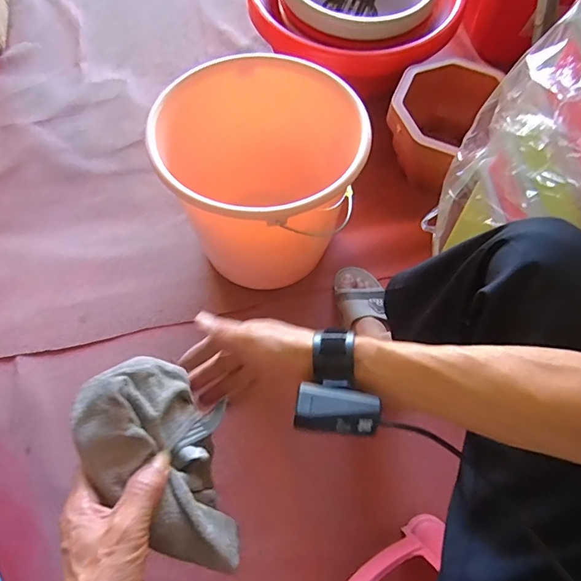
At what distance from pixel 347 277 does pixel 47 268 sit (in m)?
0.600

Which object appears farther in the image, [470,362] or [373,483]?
[373,483]

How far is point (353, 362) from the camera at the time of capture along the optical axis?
1.258 ft

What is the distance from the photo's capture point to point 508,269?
396 millimetres

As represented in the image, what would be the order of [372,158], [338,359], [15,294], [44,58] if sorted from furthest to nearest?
[44,58], [372,158], [15,294], [338,359]

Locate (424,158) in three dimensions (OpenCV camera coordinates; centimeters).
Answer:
(25.5, -25.3, 85.0)

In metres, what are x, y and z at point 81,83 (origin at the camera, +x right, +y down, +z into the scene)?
(-0.515, -0.509, 1.096)

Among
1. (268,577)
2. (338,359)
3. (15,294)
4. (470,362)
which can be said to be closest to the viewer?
(470,362)

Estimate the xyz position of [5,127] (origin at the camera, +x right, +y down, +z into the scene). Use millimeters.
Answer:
(-656, -376, 1026)

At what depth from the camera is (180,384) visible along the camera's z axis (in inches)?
16.87

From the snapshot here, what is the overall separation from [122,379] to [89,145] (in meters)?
0.817

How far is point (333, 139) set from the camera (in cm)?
80.8

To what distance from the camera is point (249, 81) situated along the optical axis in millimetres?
772

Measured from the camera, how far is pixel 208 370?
1.547 feet

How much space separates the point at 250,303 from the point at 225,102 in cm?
37.8

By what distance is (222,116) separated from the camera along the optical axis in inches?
32.81

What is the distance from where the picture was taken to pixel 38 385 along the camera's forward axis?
0.809 metres

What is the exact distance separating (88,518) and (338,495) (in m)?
0.532

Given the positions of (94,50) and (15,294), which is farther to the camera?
(94,50)

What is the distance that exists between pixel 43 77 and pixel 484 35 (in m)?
1.094

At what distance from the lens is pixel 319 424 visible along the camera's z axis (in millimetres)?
359

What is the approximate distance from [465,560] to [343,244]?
25.15 inches

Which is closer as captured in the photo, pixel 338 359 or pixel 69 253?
pixel 338 359
